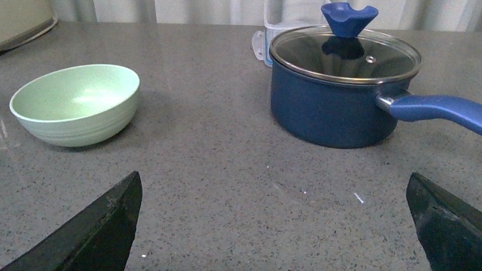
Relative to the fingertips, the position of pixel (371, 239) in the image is lower.
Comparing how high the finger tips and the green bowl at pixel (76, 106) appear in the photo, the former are lower.
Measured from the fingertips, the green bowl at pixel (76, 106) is 38 centimeters away.
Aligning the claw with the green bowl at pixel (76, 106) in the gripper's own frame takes 22 centimeters left and 14 centimeters down.
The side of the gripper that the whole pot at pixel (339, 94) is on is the right.
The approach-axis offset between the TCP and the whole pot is 21 centimeters.
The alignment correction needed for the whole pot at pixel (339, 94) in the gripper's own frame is 9 centimeters right and 8 centimeters down.
